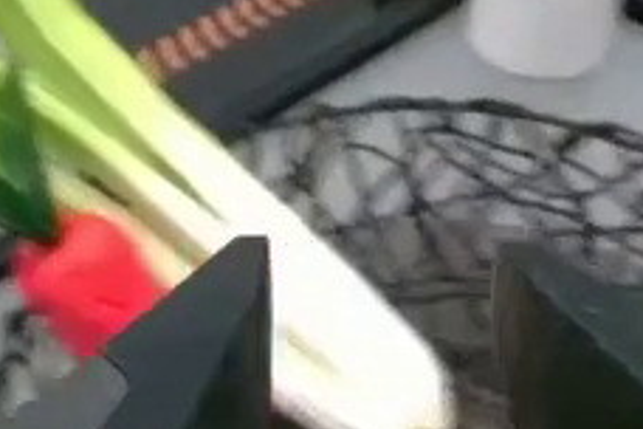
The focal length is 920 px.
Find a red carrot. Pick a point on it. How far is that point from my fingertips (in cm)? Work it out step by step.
Where the fingertips would meet: at (380, 287), depth: about 11.0 cm
Red carrot: at (91, 286), depth: about 30.1 cm
Forward = object depth - fingertip depth = 30.1 - 11.0 = 19.1 cm
Right of the fingertips: about -7.7 cm
Down from the fingertips: about 3.3 cm
Total distance = sqrt(forward^2 + right^2 + down^2) = sqrt(19.1^2 + (-7.7)^2 + 3.3^2) = 20.9 cm
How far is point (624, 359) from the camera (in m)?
0.073
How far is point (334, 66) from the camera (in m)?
0.618
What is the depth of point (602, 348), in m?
0.076
